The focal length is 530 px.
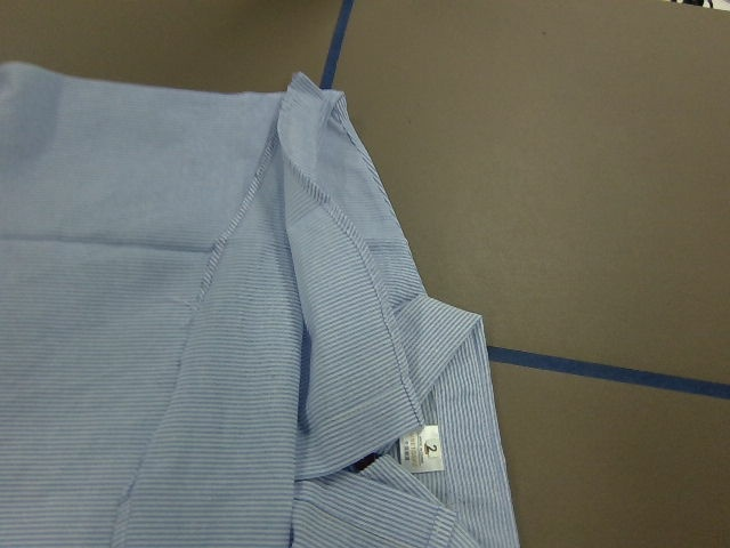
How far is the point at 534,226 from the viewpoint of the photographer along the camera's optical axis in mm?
385

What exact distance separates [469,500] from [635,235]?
230 millimetres

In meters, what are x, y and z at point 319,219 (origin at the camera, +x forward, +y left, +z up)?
(0.322, 0.028, 0.032)

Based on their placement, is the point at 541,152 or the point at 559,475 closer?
the point at 559,475

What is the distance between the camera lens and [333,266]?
311 mm

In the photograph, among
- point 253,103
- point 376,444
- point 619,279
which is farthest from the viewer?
point 253,103

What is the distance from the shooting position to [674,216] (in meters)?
0.399

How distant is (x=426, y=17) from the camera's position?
483 mm

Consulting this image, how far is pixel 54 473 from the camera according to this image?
280mm

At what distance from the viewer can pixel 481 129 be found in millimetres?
425

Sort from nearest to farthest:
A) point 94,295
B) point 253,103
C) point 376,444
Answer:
point 376,444, point 94,295, point 253,103

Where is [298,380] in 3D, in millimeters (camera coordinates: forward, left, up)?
(308, 40, -63)

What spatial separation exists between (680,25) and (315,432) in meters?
0.511

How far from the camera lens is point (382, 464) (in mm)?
293

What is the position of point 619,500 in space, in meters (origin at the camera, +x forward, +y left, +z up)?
(0.303, -0.146, -0.131)

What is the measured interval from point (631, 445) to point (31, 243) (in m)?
0.394

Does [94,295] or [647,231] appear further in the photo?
[647,231]

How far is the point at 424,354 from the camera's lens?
0.323 m

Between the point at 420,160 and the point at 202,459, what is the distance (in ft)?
0.847

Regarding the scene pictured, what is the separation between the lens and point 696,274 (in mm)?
377

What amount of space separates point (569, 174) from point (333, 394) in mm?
257

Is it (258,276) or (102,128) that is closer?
(258,276)

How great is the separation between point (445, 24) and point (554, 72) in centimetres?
10.7
